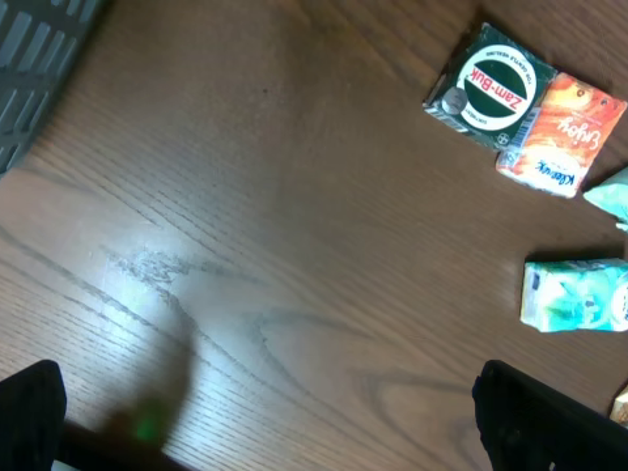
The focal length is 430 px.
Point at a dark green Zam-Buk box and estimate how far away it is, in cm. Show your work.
Position in the image: (491, 85)
Opposite edges: (450, 63), (530, 114)
Apparent size = sqrt((530 - 450)^2 + (114 - 63)^2) = 95 px
True size: about 6.6 cm
Depth = focal length * true size / apparent size = 430 * 6.6 / 95 = 29.9 cm
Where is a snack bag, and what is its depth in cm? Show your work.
Position in the image: (546, 161)
Opposite edges: (528, 116), (596, 156)
Apparent size = sqrt((596 - 528)^2 + (156 - 116)^2) = 79 px
True size: about 5.4 cm
Depth = focal length * true size / apparent size = 430 * 5.4 / 79 = 29.4 cm
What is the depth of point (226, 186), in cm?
32.0
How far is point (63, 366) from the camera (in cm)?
34.8
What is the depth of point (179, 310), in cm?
34.0
